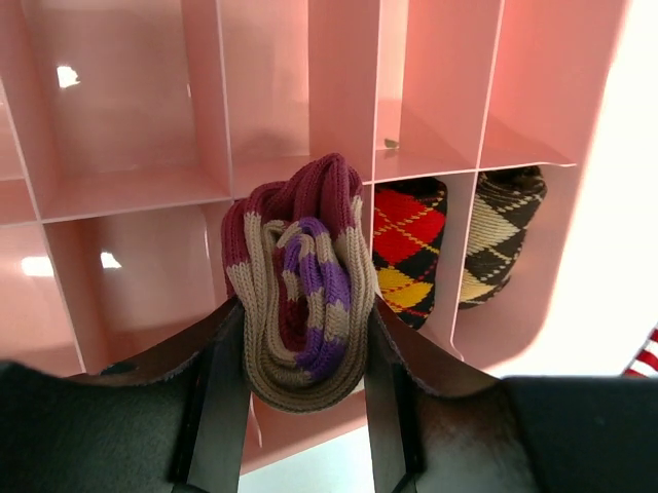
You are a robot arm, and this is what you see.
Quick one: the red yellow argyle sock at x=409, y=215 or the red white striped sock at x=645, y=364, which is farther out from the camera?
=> The red white striped sock.
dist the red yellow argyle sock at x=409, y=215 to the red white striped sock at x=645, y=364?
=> 0.555m.
